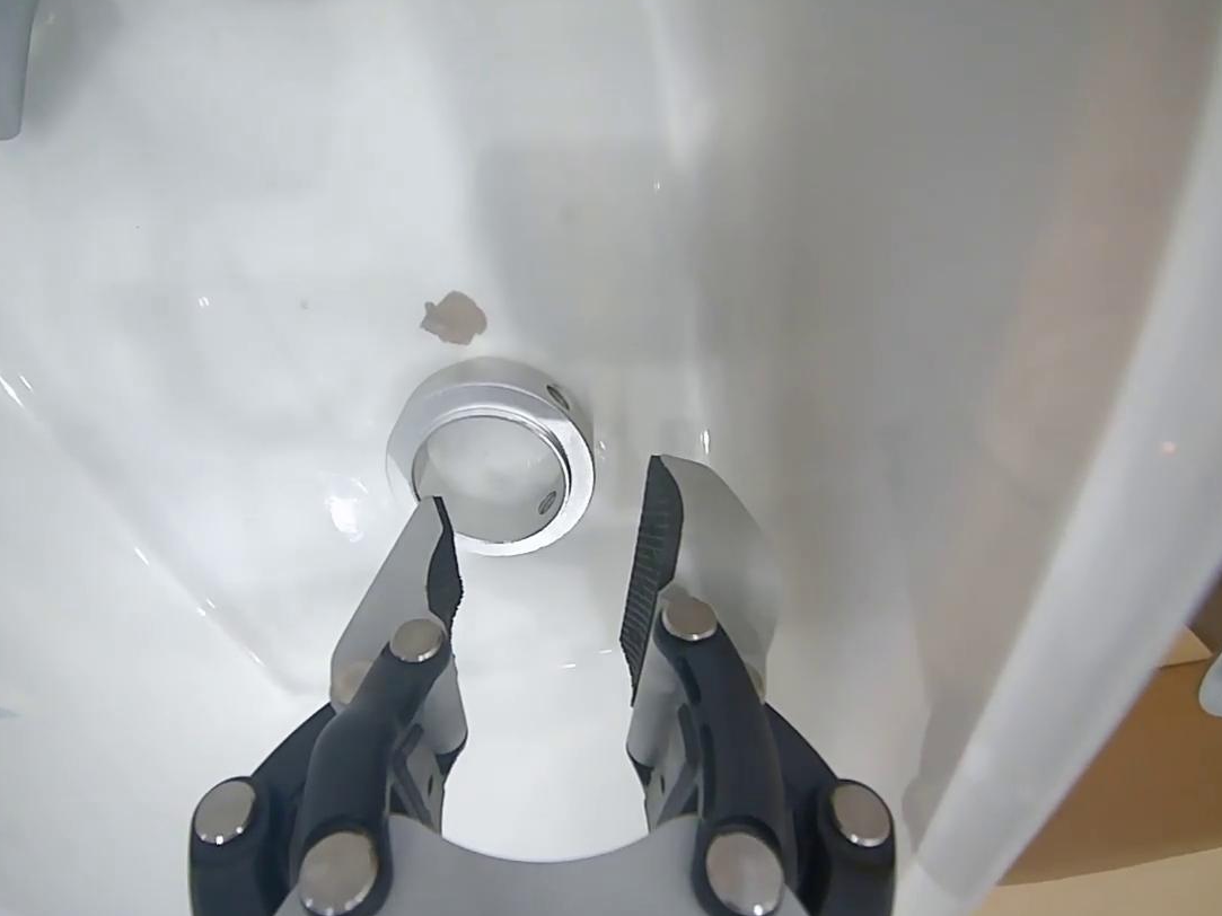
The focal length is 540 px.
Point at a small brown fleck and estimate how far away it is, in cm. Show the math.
Pixel: (456, 317)
Edges: (426, 301), (481, 333)
Apparent span = √((481 - 426)² + (333 - 301)²) = 64 px
True span ≈ 1.4 cm
Distance from the camera = focal length · true span / apparent span = 540 · 1.4 / 64 = 11.8 cm
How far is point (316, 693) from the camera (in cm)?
21.1
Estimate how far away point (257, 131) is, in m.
0.103
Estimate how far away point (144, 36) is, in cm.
9.3
